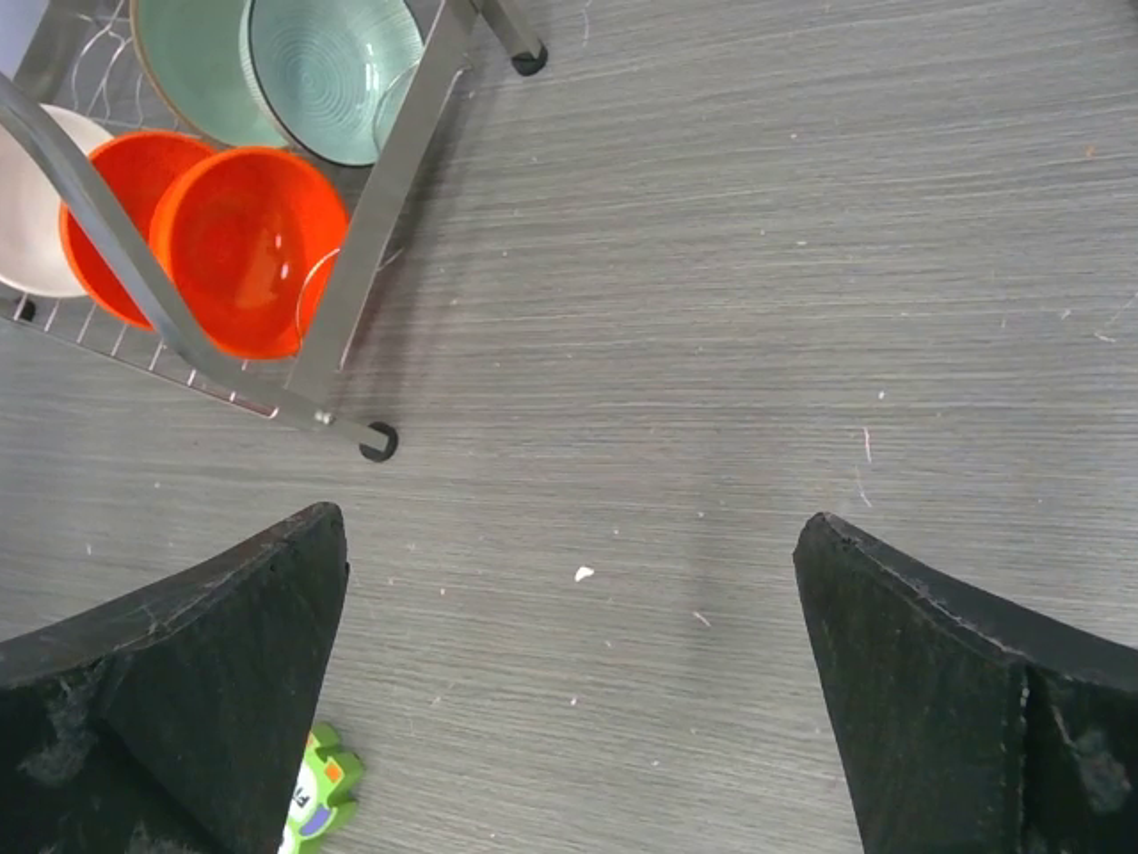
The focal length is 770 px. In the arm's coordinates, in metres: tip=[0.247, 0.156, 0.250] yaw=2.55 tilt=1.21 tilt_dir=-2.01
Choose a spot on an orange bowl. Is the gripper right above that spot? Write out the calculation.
Orange bowl: pixel (251, 217)
Spot straight below the gripper: (764, 617)
Offset right in the picture ≈ -0.241 m
Offset up in the picture ≈ 0.210 m
Picture right, in the arm's axes = (cos(yaw), sin(yaw)) = (cos(2.55), sin(2.55)) = (-0.830, 0.558)
Picture up, in the arm's axes = (-sin(yaw), cos(yaw)) = (-0.558, -0.830)
Move = offset right * picture right + offset up * picture up = -0.241 * (-0.830, 0.558) + 0.210 * (-0.558, -0.830) = (0.083, -0.309) m
Goal = tip + move = (0.247, 0.156) + (0.083, -0.309) = (0.330, -0.153) m
Distance to move = sqrt(0.083^2 + (-0.309)^2) = 0.320 m
Lined up (within 0.02 m)? 0.320 >= 0.02, so no
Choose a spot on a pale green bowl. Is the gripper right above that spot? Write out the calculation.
Pale green bowl: pixel (176, 45)
Spot straight below the gripper: (764, 617)
Offset right in the picture ≈ -0.287 m
Offset up in the picture ≈ 0.318 m
Picture right, in the arm's axes = (cos(yaw), sin(yaw)) = (cos(2.55), sin(2.55)) = (-0.830, 0.558)
Picture up, in the arm's axes = (-sin(yaw), cos(yaw)) = (-0.558, -0.830)
Move = offset right * picture right + offset up * picture up = -0.287 * (-0.830, 0.558) + 0.318 * (-0.558, -0.830) = (0.061, -0.424) m
Goal = tip + move = (0.247, 0.156) + (0.061, -0.424) = (0.308, -0.268) m
Distance to move = sqrt(0.061^2 + (-0.424)^2) = 0.428 m
Lined up (within 0.02 m)? 0.428 >= 0.02, so no
